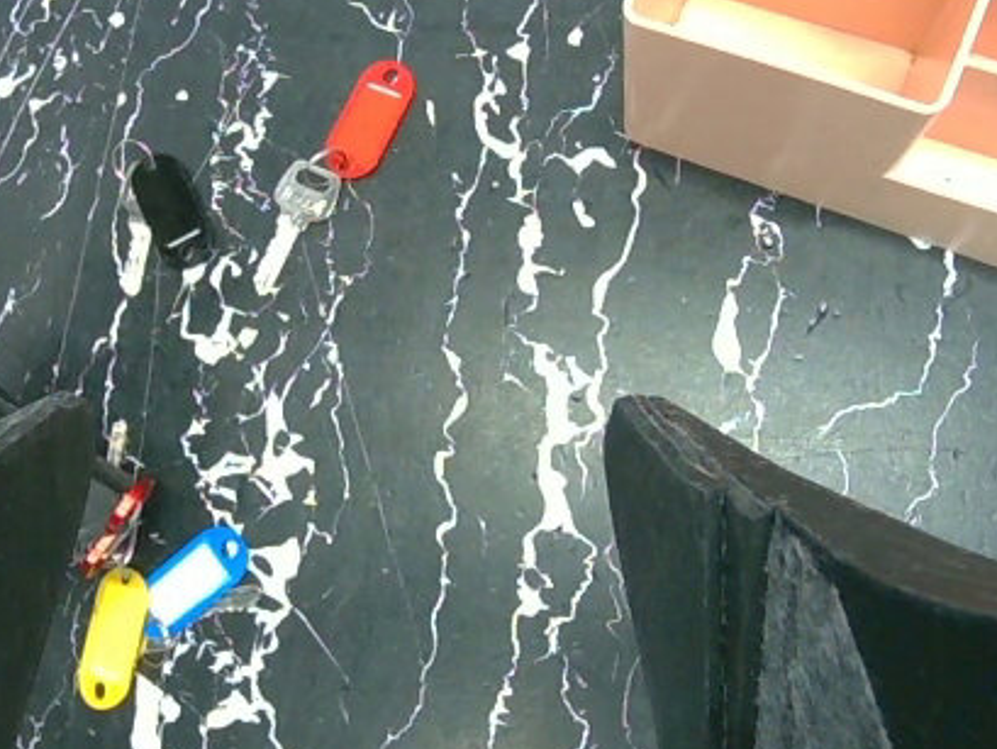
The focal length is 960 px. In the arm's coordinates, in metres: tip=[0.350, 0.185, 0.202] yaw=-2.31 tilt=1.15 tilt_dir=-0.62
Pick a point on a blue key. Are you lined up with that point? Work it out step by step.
Blue key: at (198, 576)
Going straight down, the gripper lands at: (508, 484)
Error right in the picture ≈ -0.110 m
Error up in the picture ≈ -0.030 m
Picture right, in the arm's axes = (cos(yaw), sin(yaw)) = (cos(-2.31), sin(-2.31)) = (-0.674, -0.739)
Picture up, in the arm's axes = (-sin(yaw), cos(yaw)) = (0.739, -0.674)
Move = error right × picture right + error up × picture up = -0.110 × (-0.674, -0.739) + (-0.030) × (0.739, -0.674) = (0.052, 0.102) m
Goal = tip + move = (0.350, 0.185) + (0.052, 0.102) = (0.402, 0.287) m
Distance to move = √(0.052² + 0.102²) = 0.114 m
Lined up (within 0.02 m)? 0.114 ≥ 0.02, so no
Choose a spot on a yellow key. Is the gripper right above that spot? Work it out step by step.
Yellow key: at (113, 637)
Going straight down, the gripper lands at: (508, 484)
Error right in the picture ≈ -0.140 m
Error up in the picture ≈ -0.050 m
Picture right, in the arm's axes = (cos(yaw), sin(yaw)) = (cos(-2.31), sin(-2.31)) = (-0.674, -0.739)
Picture up, in the arm's axes = (-sin(yaw), cos(yaw)) = (0.739, -0.674)
Move = error right × picture right + error up × picture up = -0.140 × (-0.674, -0.739) + (-0.050) × (0.739, -0.674) = (0.057, 0.137) m
Goal = tip + move = (0.350, 0.185) + (0.057, 0.137) = (0.407, 0.322) m
Distance to move = √(0.057² + 0.137²) = 0.148 m
Lined up (within 0.02 m)? 0.148 ≥ 0.02, so no
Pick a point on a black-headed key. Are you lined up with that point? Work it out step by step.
Black-headed key: at (171, 211)
Going straight down, the gripper lands at: (508, 484)
Error right in the picture ≈ -0.124 m
Error up in the picture ≈ 0.105 m
Picture right, in the arm's axes = (cos(yaw), sin(yaw)) = (cos(-2.31), sin(-2.31)) = (-0.674, -0.739)
Picture up, in the arm's axes = (-sin(yaw), cos(yaw)) = (0.739, -0.674)
Move = error right × picture right + error up × picture up = -0.124 × (-0.674, -0.739) + 0.105 × (0.739, -0.674) = (0.161, 0.021) m
Goal = tip + move = (0.350, 0.185) + (0.161, 0.021) = (0.511, 0.206) m
Distance to move = √(0.161² + 0.021²) = 0.162 m
Lined up (within 0.02 m)? 0.162 ≥ 0.02, so no
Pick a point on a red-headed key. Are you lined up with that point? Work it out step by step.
Red-headed key: at (366, 120)
Going straight down, the gripper lands at: (508, 484)
Error right in the picture ≈ -0.047 m
Error up in the picture ≈ 0.135 m
Picture right, in the arm's axes = (cos(yaw), sin(yaw)) = (cos(-2.31), sin(-2.31)) = (-0.674, -0.739)
Picture up, in the arm's axes = (-sin(yaw), cos(yaw)) = (0.739, -0.674)
Move = error right × picture right + error up × picture up = -0.047 × (-0.674, -0.739) + 0.135 × (0.739, -0.674) = (0.131, -0.056) m
Goal = tip + move = (0.350, 0.185) + (0.131, -0.056) = (0.481, 0.129) m
Distance to move = √(0.131² + (-0.056)²) = 0.142 m
Lined up (within 0.02 m)? 0.142 ≥ 0.02, so no
